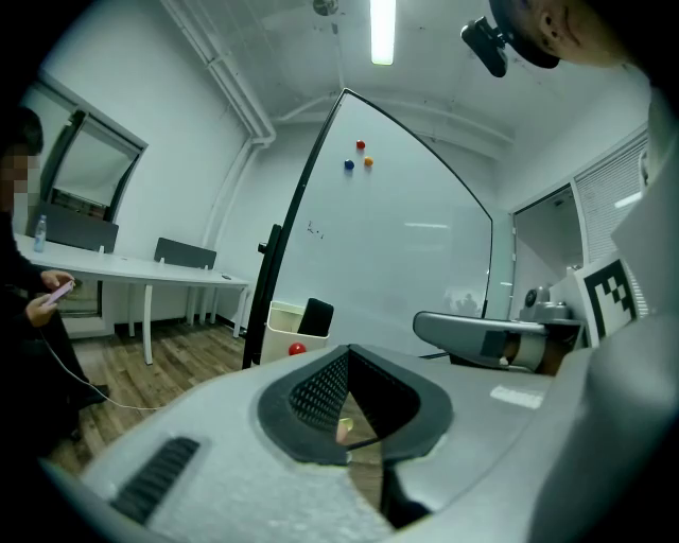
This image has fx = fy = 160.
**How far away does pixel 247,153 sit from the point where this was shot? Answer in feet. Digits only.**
6

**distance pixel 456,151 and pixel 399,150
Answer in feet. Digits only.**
8

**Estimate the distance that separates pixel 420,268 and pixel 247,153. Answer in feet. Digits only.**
9

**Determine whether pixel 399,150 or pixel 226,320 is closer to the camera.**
pixel 399,150

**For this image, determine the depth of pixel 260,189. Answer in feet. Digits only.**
7

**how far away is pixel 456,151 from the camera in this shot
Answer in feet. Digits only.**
6

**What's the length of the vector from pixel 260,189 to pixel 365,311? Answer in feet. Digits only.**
8

